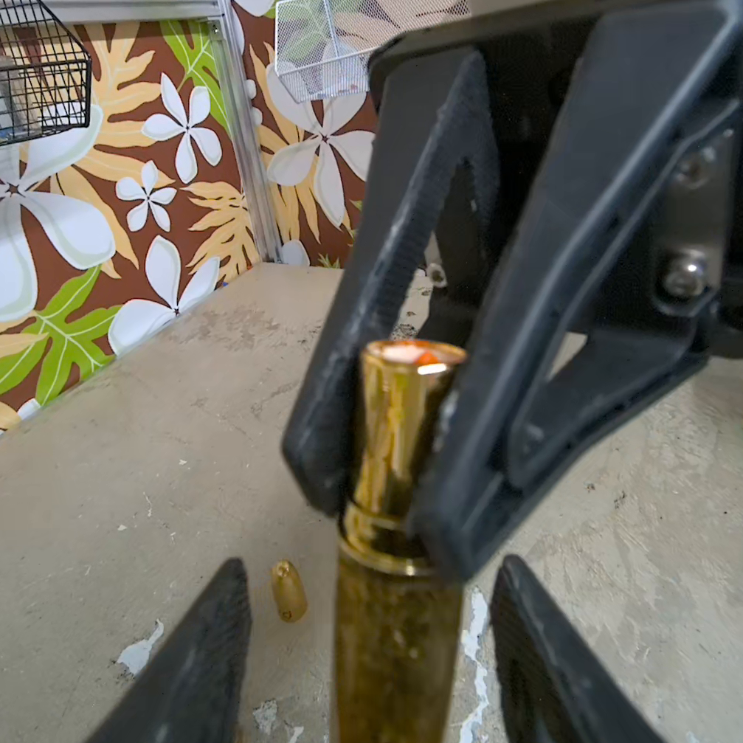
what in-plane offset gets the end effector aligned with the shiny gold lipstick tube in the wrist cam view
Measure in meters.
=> Right 0.000 m / up 0.029 m
